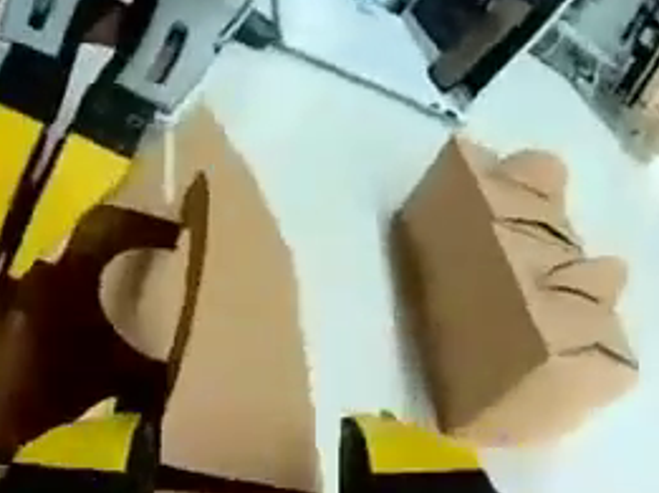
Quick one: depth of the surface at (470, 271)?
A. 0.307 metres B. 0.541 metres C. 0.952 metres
A.
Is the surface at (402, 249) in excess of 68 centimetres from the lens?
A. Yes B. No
B.
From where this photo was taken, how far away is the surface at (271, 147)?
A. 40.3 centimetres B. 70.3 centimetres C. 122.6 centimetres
A.
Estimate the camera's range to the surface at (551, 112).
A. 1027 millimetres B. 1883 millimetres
A.
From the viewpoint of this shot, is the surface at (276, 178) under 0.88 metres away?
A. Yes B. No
A.
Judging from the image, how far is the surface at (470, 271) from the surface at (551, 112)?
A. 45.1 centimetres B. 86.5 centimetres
B.
